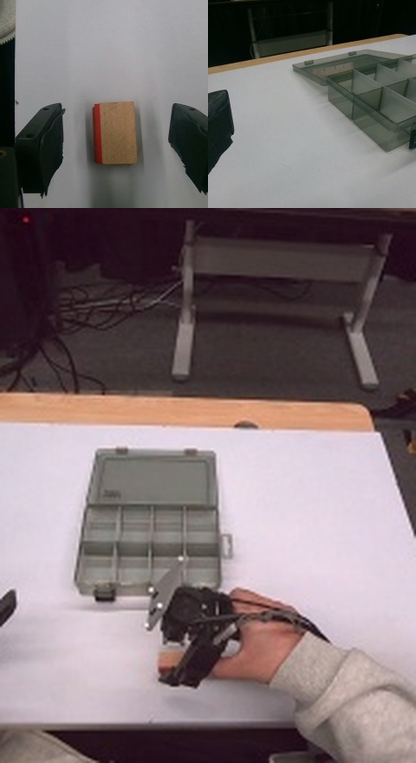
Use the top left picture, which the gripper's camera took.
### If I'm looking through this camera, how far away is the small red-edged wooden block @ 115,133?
Its depth is about 4.2 inches.

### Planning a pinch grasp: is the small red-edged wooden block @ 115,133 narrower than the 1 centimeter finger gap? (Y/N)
N

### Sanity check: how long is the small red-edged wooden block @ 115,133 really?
Looks like 1.4 inches.

